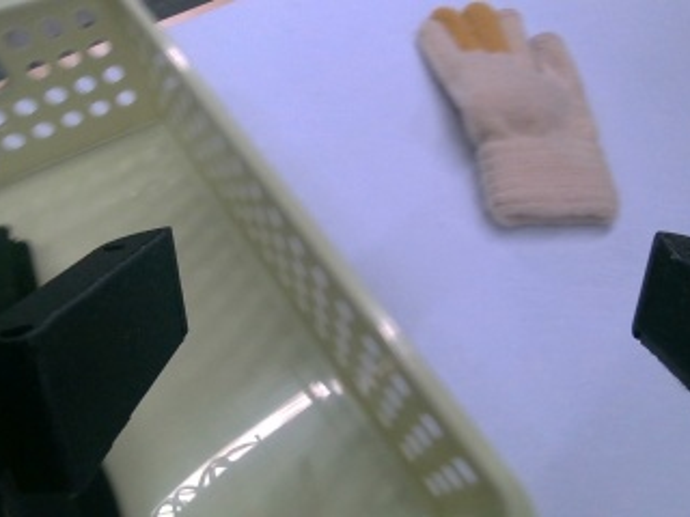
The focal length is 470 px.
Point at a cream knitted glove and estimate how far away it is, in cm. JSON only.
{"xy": [507, 78], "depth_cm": 28.1}
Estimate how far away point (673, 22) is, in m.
0.367
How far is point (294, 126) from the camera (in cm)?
28.8
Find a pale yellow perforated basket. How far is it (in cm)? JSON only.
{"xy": [298, 421], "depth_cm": 19.8}
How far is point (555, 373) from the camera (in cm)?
22.0
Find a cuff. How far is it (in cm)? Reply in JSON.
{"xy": [546, 177], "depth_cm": 25.8}
